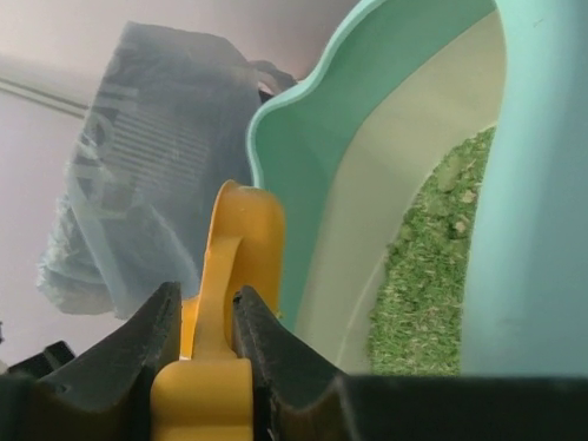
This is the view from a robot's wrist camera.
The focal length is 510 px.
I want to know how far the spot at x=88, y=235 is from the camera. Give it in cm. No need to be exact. 39
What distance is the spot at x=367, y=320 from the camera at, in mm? 436
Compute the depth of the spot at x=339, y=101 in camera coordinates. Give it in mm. 387
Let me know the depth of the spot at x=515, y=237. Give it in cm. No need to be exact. 13
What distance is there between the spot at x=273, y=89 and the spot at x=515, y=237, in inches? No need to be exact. 17
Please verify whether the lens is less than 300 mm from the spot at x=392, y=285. No
